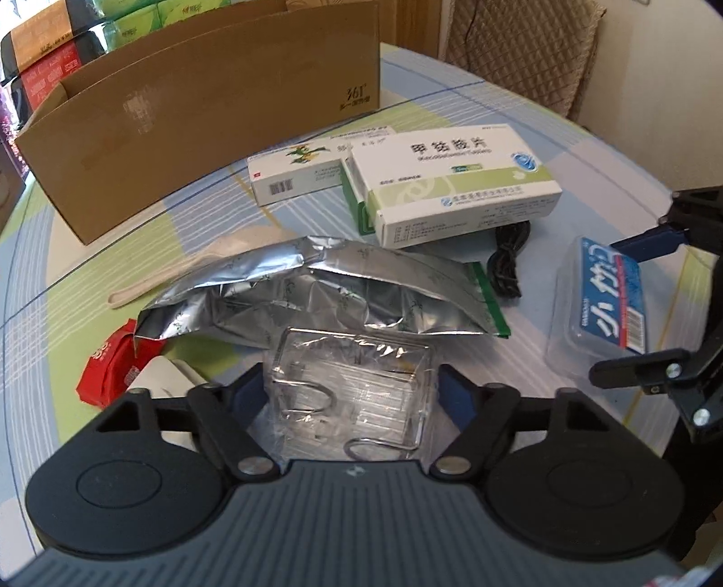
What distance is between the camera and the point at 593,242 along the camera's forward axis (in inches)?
6.65

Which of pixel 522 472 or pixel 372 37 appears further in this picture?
pixel 372 37

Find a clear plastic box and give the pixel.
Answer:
(352, 389)

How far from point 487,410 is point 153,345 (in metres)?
0.180

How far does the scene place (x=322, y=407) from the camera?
13.2cm

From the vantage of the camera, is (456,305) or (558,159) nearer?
(456,305)

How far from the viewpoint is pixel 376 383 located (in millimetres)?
134

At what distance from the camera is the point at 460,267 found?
7.23 inches

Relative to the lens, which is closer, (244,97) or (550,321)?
(550,321)

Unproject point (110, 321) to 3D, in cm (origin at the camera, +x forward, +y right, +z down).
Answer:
(19.4, -17.4, 2.4)

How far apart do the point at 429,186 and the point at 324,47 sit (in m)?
0.185

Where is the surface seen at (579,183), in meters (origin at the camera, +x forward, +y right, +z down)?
(0.261, 0.216, -0.101)

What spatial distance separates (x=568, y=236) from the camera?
22.1cm

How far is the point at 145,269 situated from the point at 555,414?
26.3cm

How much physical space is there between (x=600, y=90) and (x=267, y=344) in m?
0.925

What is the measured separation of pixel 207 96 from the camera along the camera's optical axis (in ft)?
0.724

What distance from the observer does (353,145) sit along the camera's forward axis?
193 millimetres

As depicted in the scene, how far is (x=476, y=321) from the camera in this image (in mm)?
128
